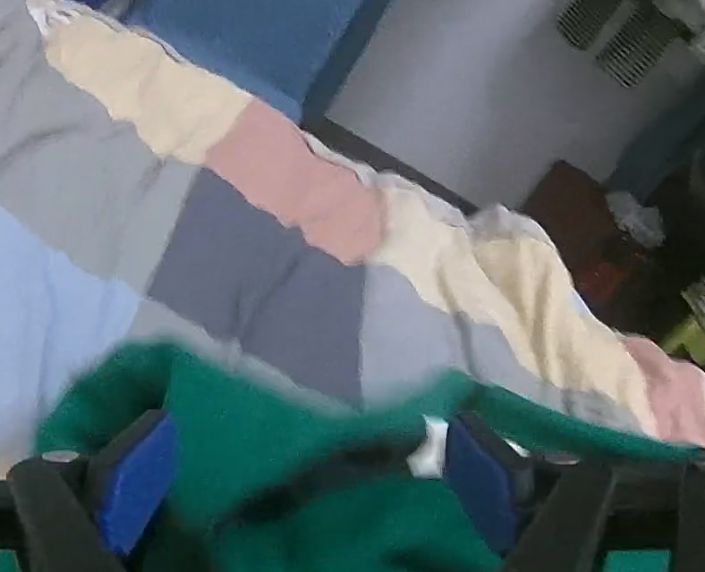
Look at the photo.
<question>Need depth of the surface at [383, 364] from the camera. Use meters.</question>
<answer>That's 0.54 metres.</answer>
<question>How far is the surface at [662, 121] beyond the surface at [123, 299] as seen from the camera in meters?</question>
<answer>Close to 2.01 metres.</answer>
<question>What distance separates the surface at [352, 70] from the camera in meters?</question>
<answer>Approximately 2.22 metres.</answer>
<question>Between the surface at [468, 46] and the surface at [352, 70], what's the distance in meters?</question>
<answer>I get 0.46 metres.</answer>
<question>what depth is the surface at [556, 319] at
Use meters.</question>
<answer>Somewhere near 0.68 metres.</answer>
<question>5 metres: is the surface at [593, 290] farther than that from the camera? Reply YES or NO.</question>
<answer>NO</answer>
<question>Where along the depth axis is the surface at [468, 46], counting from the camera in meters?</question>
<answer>That's 2.34 metres.</answer>
